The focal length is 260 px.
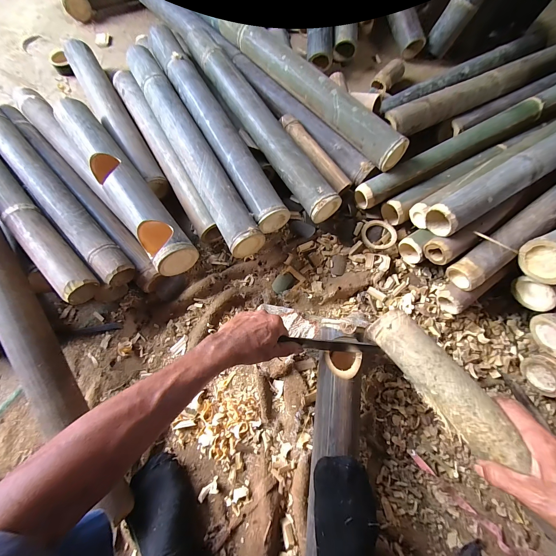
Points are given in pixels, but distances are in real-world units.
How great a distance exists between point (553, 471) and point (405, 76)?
1020 millimetres

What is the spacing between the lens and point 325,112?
0.618 m

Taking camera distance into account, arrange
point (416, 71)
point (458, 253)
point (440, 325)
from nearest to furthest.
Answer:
point (458, 253) < point (440, 325) < point (416, 71)

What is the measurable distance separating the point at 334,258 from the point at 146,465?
56.1cm

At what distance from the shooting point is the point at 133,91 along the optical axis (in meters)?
0.676

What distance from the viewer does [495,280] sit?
0.540m

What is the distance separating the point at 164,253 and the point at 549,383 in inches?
30.16

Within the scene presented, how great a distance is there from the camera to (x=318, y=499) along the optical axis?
38.7cm

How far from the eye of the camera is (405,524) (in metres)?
0.468

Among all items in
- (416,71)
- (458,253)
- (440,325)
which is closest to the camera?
(458,253)

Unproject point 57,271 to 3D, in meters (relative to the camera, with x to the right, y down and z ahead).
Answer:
(-0.403, -0.012, 0.478)

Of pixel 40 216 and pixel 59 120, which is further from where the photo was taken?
pixel 59 120

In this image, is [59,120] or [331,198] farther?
[59,120]

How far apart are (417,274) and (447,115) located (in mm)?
417

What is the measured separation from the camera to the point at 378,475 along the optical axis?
49.4 cm

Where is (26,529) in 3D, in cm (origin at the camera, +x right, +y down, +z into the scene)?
(-19.5, 19.5, 20.3)

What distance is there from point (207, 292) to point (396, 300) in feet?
1.387

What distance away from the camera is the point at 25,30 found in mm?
850

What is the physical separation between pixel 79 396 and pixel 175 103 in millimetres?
635

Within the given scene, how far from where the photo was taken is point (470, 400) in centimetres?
33.3

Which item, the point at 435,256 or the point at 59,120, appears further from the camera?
the point at 59,120

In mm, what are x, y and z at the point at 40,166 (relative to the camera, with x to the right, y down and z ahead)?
(-523, -245, 576)

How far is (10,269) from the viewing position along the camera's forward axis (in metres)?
0.483
